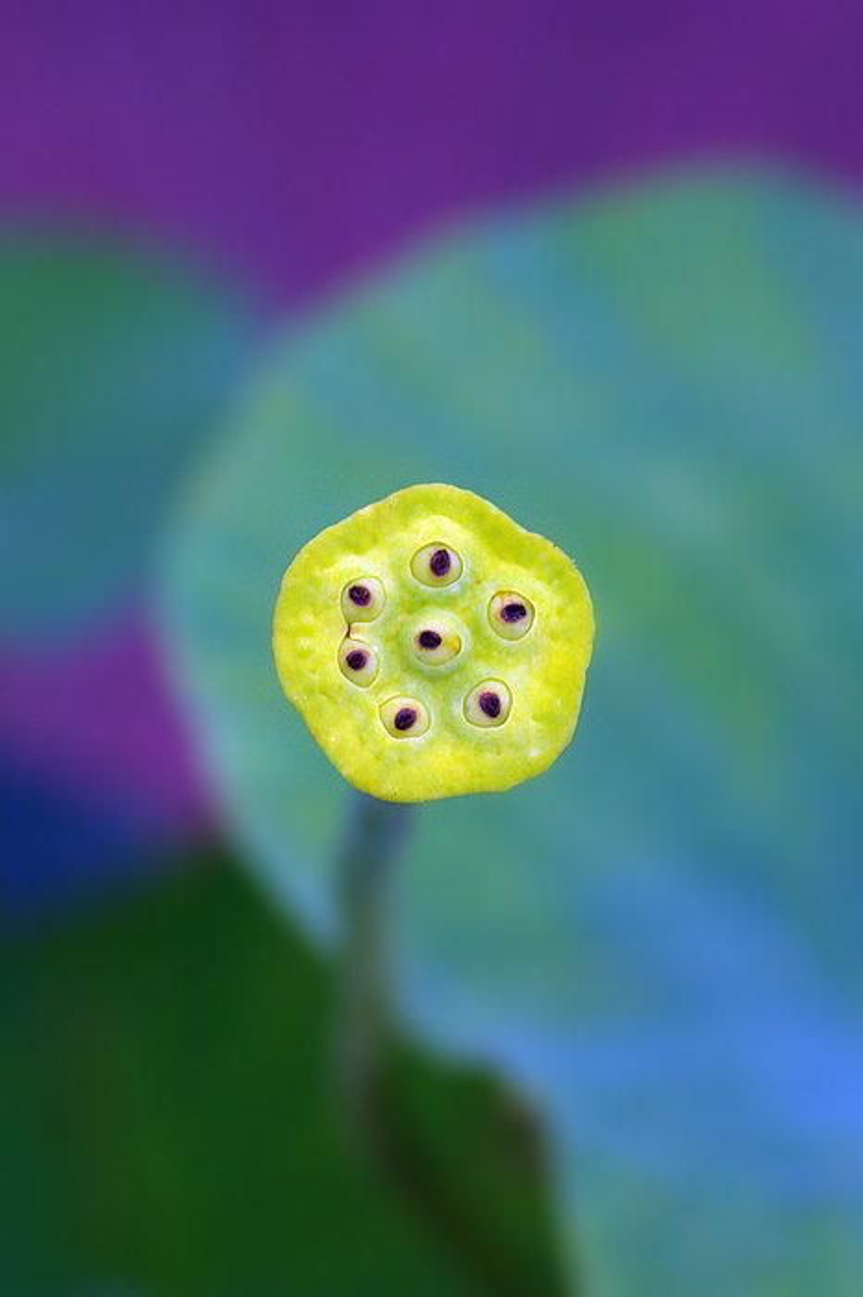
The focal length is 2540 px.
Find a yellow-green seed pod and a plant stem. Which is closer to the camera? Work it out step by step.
Yellow-green seed pod: at (434, 645), depth ~ 33.1 cm
Plant stem: at (365, 960), depth ~ 41.2 cm
Compare the depths: 33.1 < 41.2
Answer: yellow-green seed pod
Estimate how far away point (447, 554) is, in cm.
32.7
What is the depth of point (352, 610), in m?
0.325
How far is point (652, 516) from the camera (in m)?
0.546
